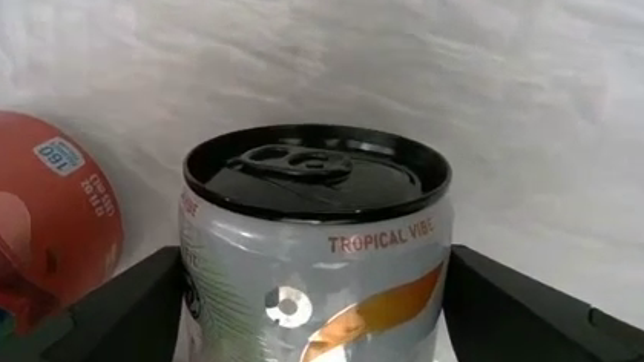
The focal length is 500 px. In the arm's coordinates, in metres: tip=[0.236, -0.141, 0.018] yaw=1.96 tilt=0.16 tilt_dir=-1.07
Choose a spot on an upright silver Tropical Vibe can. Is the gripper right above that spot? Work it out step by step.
Upright silver Tropical Vibe can: pixel (312, 299)
Spot straight below the gripper: (305, 266)
Offset right in the image ≈ 0.003 m
Offset up in the image ≈ 0.008 m (measured parallel to the ground, though from here the point appears below the landing spot)
Image right, in the arm's axes = (cos(yaw), sin(yaw)) = (cos(1.96), sin(1.96)) = (-0.379, 0.925)
Image up, in the arm's axes = (-sin(yaw), cos(yaw)) = (-0.925, -0.379)
Move = offset right × image right + offset up × image up = 0.003 × (-0.379, 0.925) + 0.008 × (-0.925, -0.379) = (-0.009, 0.000) m
Target = tip + move = (0.236, -0.141) + (-0.009, 0.000) = (0.227, -0.141) m
Length of the move = √((-0.009)² + 0.000²) = 0.009 m
Lined up (within 0.02 m)? 0.009 < 0.02, so yes
